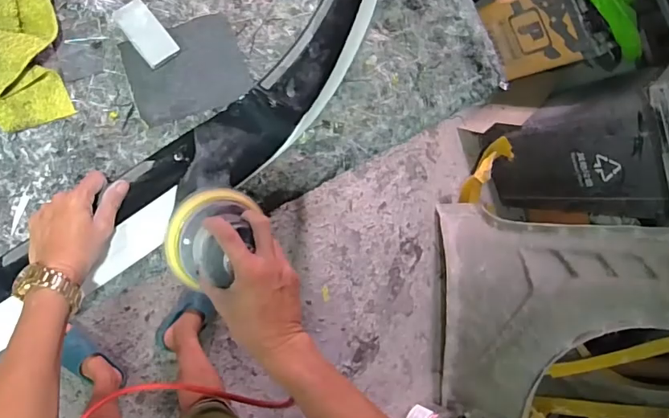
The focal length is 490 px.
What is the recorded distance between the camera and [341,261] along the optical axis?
1.60 m

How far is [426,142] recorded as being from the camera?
1791 millimetres

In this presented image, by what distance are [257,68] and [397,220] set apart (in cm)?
118.9

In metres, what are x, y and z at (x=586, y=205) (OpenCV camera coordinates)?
(0.993, -0.014, 1.740)

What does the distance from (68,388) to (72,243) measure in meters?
0.99

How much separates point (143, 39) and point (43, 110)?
0.468ft

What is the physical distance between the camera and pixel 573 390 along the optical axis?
173.0cm

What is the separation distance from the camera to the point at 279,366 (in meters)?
0.45

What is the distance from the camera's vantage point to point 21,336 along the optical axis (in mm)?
329

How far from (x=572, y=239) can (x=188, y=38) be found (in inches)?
53.05

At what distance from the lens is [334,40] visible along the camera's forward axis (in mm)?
598

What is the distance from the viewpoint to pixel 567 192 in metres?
1.71

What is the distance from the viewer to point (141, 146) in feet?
1.74

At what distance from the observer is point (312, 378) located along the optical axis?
45.1 cm

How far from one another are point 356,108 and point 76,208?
0.38 meters

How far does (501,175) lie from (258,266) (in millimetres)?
1644

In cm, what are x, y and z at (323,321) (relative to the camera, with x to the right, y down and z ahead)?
(-2.9, 35.6, 154.7)

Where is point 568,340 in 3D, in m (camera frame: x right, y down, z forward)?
(0.789, 0.410, 1.448)
